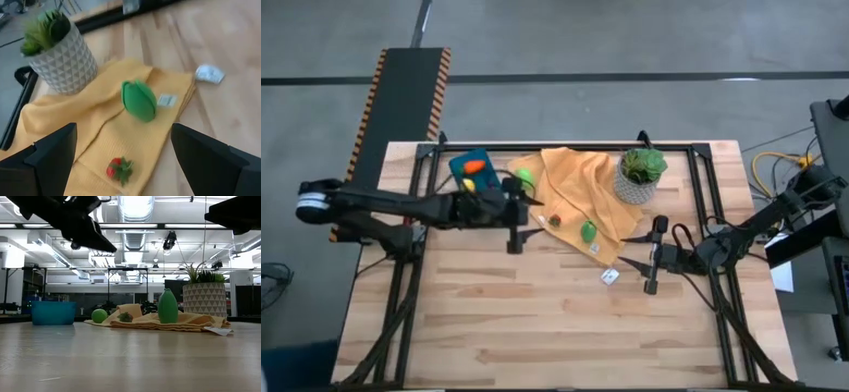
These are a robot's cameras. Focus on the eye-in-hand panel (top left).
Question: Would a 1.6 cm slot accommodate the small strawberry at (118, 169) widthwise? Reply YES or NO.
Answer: NO

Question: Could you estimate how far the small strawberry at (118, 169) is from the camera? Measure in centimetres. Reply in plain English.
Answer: Around 25.3 cm.

